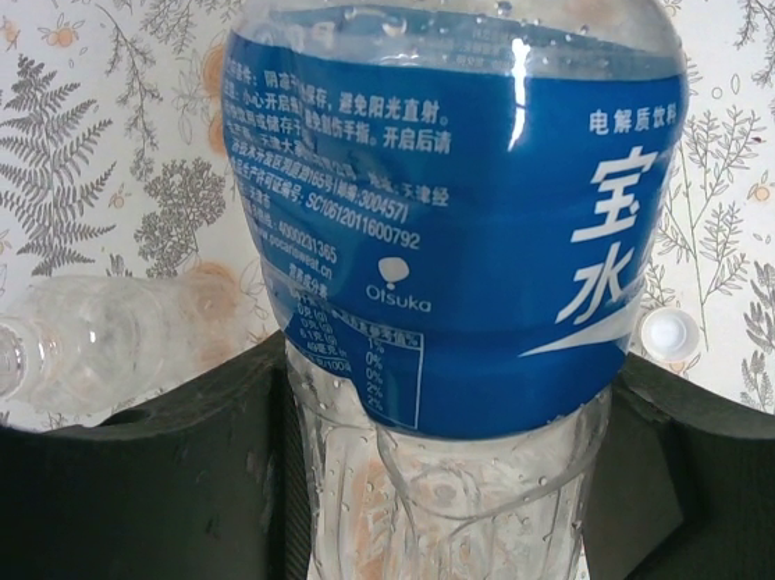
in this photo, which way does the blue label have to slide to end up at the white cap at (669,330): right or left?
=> Right.
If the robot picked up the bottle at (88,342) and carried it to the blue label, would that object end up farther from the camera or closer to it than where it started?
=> Closer.
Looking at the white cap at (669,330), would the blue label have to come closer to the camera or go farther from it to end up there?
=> Farther.
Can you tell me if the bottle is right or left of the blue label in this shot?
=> Left.
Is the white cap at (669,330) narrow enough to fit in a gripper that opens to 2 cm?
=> No.
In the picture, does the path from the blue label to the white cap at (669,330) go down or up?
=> Down.
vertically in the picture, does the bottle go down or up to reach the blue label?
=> Up.
